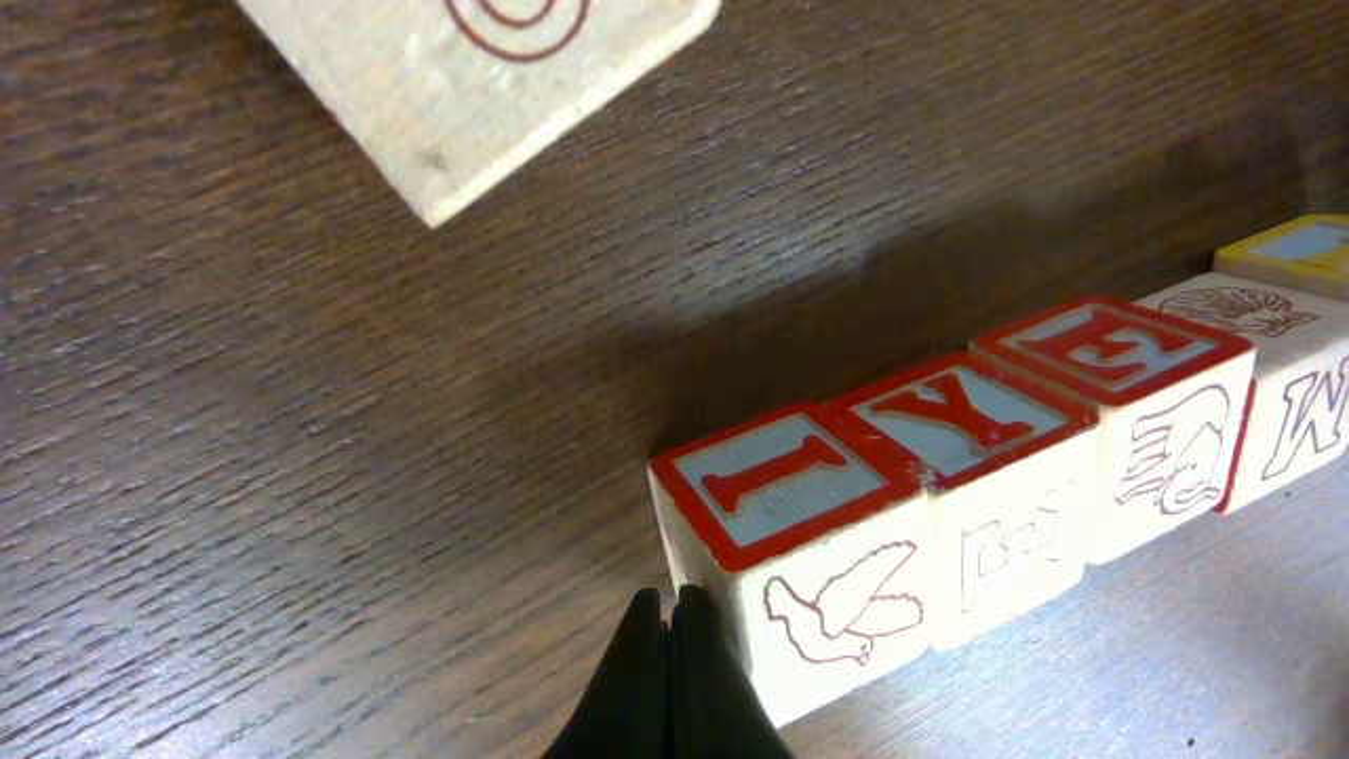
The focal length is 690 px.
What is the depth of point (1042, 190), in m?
0.114
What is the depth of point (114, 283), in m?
0.073
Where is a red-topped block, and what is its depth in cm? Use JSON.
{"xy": [1145, 365], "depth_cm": 10.2}
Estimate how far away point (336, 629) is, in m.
0.098
